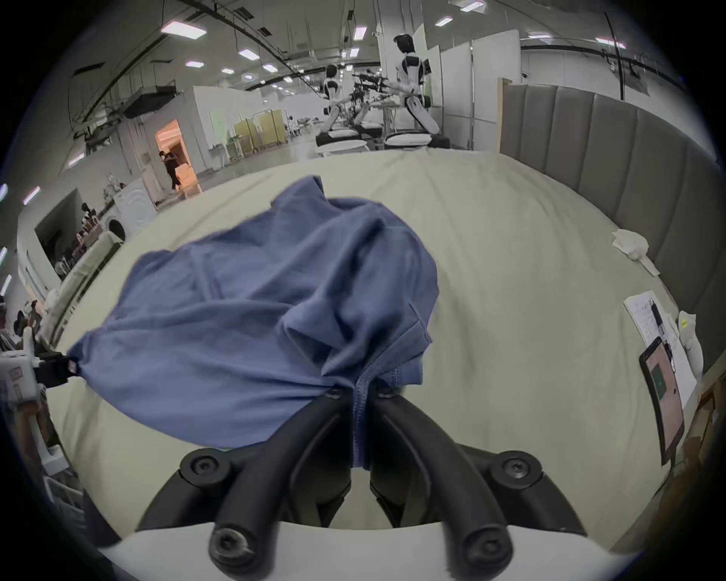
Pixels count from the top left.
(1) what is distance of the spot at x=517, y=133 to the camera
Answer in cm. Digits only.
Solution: 54.5
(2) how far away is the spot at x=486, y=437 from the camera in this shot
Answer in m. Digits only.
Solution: 0.112
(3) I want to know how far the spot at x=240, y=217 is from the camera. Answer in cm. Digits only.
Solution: 41.0
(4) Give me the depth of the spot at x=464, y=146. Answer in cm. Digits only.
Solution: 253.2
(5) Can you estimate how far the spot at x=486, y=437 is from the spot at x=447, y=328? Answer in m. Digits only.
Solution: 0.098
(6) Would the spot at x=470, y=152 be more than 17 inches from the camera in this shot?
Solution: Yes.
